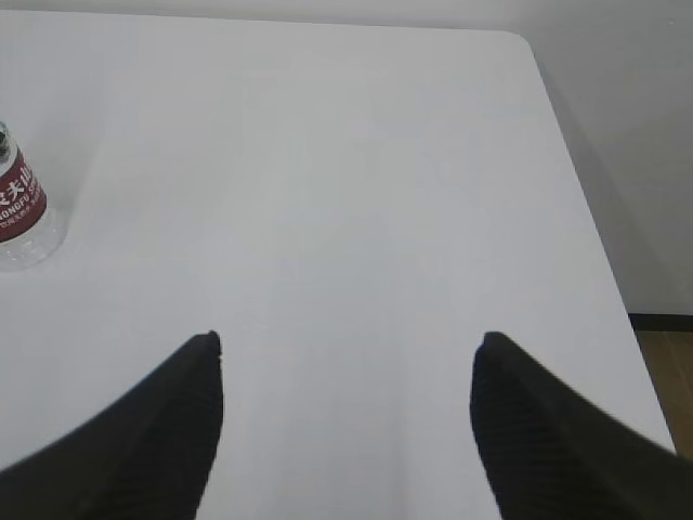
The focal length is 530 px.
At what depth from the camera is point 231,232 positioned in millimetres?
427

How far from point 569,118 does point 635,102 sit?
80 mm

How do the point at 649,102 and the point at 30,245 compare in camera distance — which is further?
the point at 649,102

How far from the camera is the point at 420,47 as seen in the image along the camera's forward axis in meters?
0.60

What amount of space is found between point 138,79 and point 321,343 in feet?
1.14

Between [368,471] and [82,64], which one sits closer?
[368,471]

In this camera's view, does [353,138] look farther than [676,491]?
Yes

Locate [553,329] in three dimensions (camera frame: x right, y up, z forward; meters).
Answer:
(0.148, -0.065, 0.386)

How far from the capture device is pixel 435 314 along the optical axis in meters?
0.39

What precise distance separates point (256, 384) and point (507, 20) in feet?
1.66

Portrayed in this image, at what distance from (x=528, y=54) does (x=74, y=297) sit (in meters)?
0.52

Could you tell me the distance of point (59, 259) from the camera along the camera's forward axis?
1.324ft

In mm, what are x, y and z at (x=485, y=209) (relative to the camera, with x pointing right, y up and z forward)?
(117, 26, 456)

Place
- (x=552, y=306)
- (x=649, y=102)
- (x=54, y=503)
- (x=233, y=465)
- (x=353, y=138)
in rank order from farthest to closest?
(x=649, y=102), (x=353, y=138), (x=552, y=306), (x=233, y=465), (x=54, y=503)

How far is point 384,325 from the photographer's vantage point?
15.02 inches

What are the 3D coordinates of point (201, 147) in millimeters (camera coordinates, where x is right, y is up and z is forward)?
(-134, 84, 485)

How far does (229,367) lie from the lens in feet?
1.17

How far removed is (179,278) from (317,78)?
0.893 ft

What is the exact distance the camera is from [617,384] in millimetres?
363

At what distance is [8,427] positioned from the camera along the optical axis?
12.84 inches

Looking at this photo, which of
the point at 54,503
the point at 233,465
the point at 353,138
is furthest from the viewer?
the point at 353,138

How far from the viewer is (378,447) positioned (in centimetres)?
32.9

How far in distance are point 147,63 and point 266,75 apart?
0.12m
